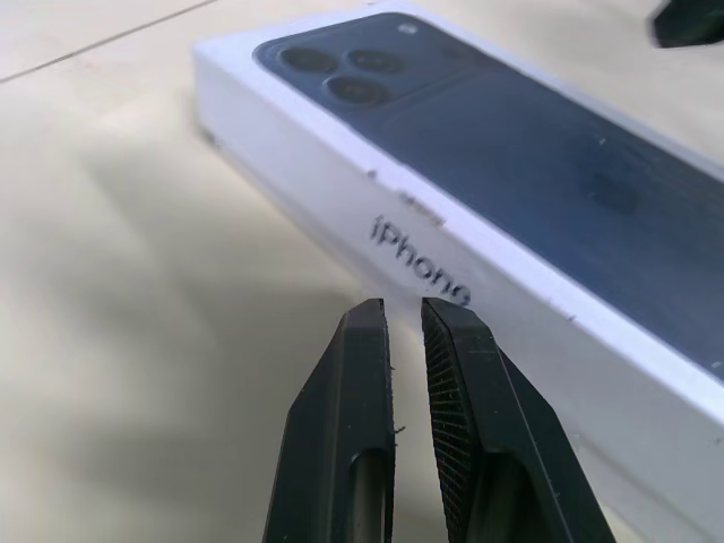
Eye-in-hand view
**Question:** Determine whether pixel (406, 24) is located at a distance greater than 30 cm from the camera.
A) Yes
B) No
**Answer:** B

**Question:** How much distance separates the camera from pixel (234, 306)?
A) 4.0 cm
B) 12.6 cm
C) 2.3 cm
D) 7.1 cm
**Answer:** B

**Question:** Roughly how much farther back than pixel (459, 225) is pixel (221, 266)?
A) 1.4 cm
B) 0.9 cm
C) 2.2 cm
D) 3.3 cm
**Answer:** D

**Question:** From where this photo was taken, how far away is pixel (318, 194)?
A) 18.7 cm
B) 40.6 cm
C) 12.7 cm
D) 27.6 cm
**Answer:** C

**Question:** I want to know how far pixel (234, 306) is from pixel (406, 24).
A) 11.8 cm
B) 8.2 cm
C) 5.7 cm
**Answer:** A

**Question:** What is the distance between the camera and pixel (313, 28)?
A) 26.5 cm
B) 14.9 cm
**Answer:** B

